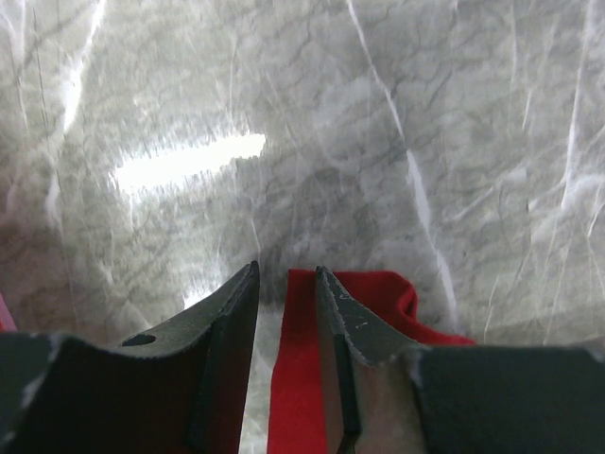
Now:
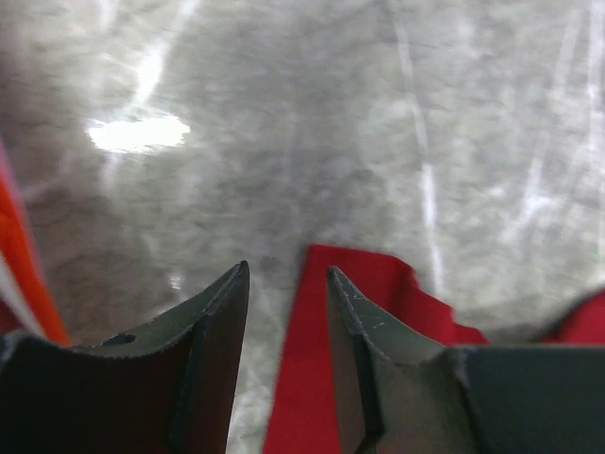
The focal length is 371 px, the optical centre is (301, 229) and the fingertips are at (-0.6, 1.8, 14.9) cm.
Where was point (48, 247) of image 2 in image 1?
[11, 283]
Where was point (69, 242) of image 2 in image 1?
[29, 276]
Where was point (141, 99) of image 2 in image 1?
[67, 124]
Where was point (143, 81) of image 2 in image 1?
[68, 105]
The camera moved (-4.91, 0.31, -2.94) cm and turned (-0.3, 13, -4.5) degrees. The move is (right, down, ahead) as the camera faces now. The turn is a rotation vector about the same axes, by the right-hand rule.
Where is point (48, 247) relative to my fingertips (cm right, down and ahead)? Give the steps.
Same point in image 1: (11, 283)
Lens distortion: small
Without the rotation = (11, 283) rotated by (0.3, -13, 4.5) degrees = (-162, 262)
Shift in x = -162 - 48 = -210 px
Pixels from centre = -162 - 301 = -463 px
Depth = (focal length * move right - pixels from centre * move ahead) / shift = (371 * (-4.91) - (-463) * (-2.94)) / (-210) = (-1821.61 - 1361.22) / (-210) = -3182.83 / (-210) = 15.2 cm
Right of the camera = (x - centre x) * depth / focal length = (48 - 301) * 15.2 / 371 = -10.4 cm
Down from the camera = (y - centre y) * depth / focal length = (247 - 229) * 15.2 / 371 = 0.7 cm
Offset = (right, down, depth) - fingertips = (-10.4, 0.7, 15.2) - (-0.6, 1.8, 14.9) = (-9.8, -1.1, 0.3) cm
If I closed now, would that point be between the fingertips? no
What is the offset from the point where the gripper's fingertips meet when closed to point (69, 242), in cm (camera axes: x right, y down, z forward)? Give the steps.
Same point in image 1: (29, 276)
Lens distortion: small
Without the rotation = (29, 276) rotated by (0.3, -13, 4.5) degrees = (-133, 255)
Shift in x = -133 - 69 = -202 px
Pixels from centre = -133 - 301 = -434 px
Depth = (focal length * move right - pixels from centre * move ahead) / shift = (371 * (-4.91) - (-434) * (-2.94)) / (-202) = (-1821.61 - 1275.96) / (-202) = -3097.57 / (-202) = 15.3 cm
Right of the camera = (x - centre x) * depth / focal length = (69 - 301) * 15.3 / 371 = -9.6 cm
Down from the camera = (y - centre y) * depth / focal length = (242 - 229) * 15.3 / 371 = 0.5 cm
Offset = (right, down, depth) - fingertips = (-9.6, 0.5, 15.3) - (-0.6, 1.8, 14.9) = (-9.0, -1.3, 0.4) cm
If I closed now, would that point be between the fingertips? no
